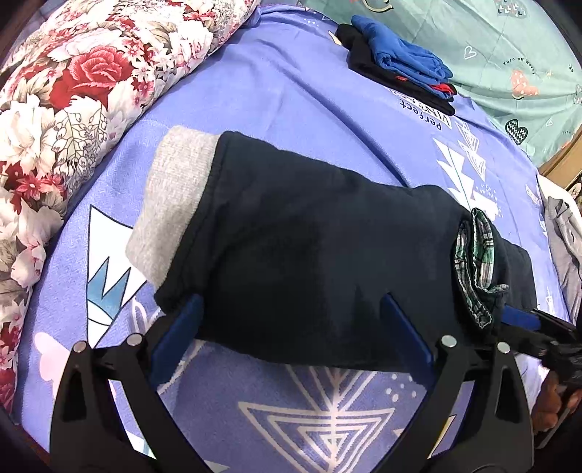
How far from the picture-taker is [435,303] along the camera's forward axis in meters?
0.146

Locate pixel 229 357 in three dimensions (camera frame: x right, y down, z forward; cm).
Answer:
(-3.5, 7.3, 11.2)

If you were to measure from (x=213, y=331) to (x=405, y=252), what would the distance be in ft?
0.456

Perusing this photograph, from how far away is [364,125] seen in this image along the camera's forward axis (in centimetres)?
24.4

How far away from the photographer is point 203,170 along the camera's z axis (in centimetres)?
11.7

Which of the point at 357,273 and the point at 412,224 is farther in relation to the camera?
the point at 412,224

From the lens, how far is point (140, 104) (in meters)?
0.159

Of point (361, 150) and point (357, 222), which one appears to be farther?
point (361, 150)

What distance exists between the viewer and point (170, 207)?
0.110 metres

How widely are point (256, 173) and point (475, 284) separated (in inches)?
8.08

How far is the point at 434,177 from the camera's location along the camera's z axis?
0.246 meters

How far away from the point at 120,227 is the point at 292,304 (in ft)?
0.459

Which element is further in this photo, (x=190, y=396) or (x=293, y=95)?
(x=293, y=95)

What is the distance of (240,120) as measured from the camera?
0.210m

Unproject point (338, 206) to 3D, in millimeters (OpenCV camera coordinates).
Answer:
(31, -16, 141)

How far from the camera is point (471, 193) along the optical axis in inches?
10.33

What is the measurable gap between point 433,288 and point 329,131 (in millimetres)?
191

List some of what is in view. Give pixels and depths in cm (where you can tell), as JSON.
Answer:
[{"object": "floral bolster", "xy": [72, 91]}, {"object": "sheet", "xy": [291, 72], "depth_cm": 26.0}]
